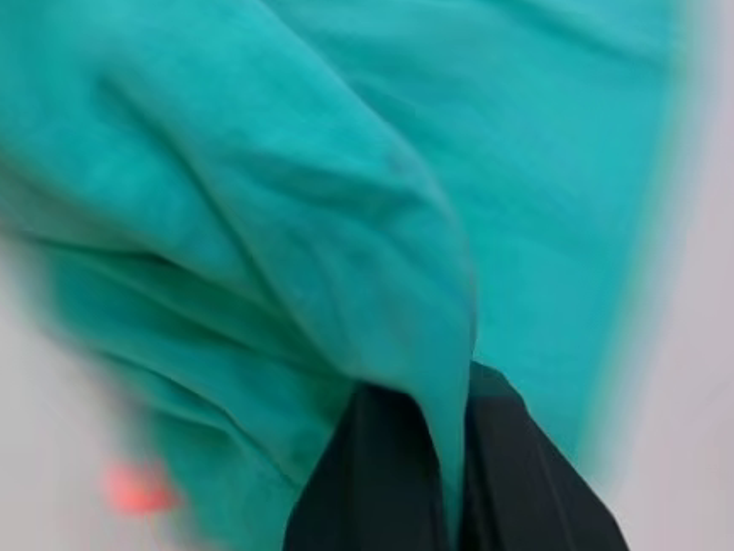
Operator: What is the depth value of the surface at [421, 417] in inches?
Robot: around 2.8 inches
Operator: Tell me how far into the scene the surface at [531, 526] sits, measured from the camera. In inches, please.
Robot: around 2.4 inches
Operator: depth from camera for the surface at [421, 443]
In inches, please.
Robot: around 2.7 inches
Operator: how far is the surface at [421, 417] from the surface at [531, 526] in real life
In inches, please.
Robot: around 0.6 inches
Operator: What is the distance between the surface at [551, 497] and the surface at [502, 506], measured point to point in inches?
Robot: around 0.2 inches
